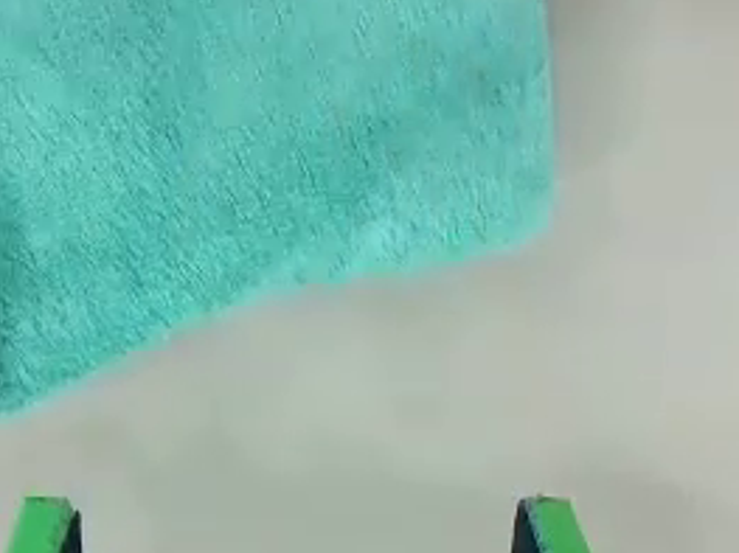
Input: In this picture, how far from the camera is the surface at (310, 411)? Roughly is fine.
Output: Around 28 centimetres.
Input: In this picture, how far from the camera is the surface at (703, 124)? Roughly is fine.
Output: Around 23 centimetres.
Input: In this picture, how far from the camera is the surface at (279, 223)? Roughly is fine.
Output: Around 21 centimetres.
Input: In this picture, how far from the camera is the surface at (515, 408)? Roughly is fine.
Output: Around 28 centimetres.
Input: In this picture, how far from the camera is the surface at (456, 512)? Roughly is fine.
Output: Around 30 centimetres.
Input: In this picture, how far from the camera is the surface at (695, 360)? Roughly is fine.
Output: Around 27 centimetres.
